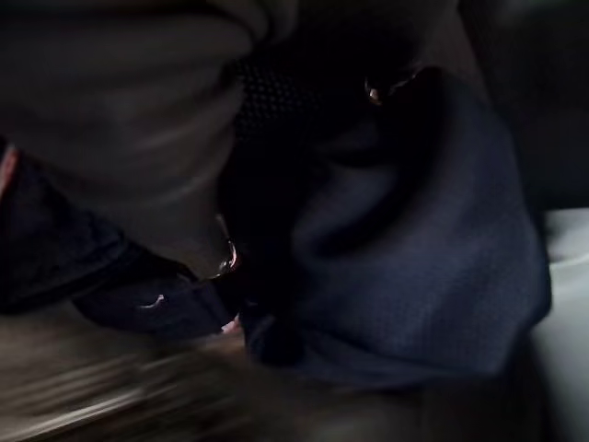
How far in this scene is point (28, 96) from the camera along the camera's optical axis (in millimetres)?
52

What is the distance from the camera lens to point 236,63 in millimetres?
84

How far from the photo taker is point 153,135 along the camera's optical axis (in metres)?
0.061

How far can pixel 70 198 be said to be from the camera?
77 millimetres

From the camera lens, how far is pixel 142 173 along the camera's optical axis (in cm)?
6.8

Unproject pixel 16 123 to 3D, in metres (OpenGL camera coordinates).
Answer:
(-0.054, 0.023, -0.059)

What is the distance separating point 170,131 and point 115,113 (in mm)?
11

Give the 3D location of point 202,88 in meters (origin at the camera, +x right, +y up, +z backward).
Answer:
(-0.017, 0.031, -0.062)

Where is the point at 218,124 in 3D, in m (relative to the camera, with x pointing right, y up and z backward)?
(-0.015, 0.026, -0.069)

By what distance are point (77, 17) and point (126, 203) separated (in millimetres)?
41

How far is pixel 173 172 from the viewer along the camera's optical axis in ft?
0.228

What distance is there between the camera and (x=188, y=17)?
0.050 m

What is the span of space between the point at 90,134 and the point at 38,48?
0.016 meters

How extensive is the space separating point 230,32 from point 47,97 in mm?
35

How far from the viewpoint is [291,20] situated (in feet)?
0.198

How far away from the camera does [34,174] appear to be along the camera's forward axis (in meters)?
0.129
